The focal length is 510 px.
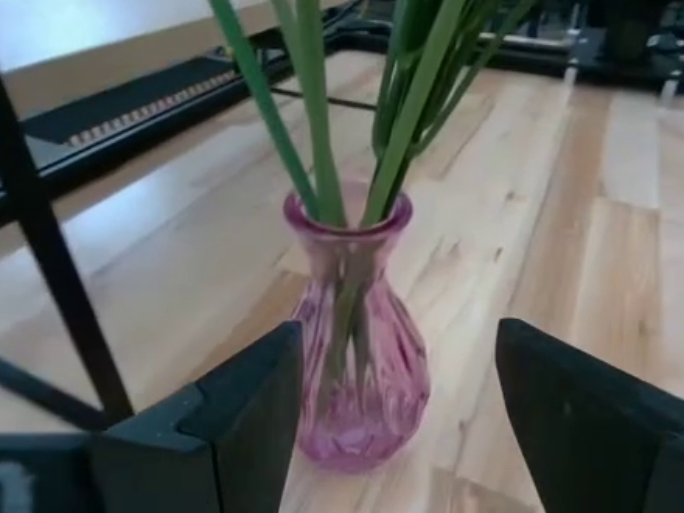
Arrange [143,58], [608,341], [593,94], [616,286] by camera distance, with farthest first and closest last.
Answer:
[593,94] → [616,286] → [608,341] → [143,58]

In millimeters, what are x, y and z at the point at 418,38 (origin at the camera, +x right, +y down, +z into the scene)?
(18, -50, 114)

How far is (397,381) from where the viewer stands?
0.554 ft

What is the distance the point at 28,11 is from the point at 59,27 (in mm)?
36

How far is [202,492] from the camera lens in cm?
5.3

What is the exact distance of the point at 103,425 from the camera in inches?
8.55

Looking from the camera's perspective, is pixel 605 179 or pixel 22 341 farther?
pixel 605 179

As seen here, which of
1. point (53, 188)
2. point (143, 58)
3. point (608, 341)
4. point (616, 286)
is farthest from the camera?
point (53, 188)

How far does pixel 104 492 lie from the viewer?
3.6 cm

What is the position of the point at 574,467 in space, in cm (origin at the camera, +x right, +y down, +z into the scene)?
(3.5, 3.2, 7.5)

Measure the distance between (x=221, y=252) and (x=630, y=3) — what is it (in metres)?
0.53

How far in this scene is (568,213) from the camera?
1.157 feet

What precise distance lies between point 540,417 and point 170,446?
60 millimetres

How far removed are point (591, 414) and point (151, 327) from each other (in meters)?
0.24

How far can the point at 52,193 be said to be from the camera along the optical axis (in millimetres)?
374

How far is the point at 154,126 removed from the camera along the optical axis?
451 mm

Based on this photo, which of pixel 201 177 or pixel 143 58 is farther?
pixel 201 177

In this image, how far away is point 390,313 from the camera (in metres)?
0.17

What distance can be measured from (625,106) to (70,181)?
1.755 feet

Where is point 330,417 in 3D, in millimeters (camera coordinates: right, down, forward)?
(-4, 54, 170)

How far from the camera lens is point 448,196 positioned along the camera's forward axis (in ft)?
1.23

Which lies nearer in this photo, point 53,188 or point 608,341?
point 608,341

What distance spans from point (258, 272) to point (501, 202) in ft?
0.60
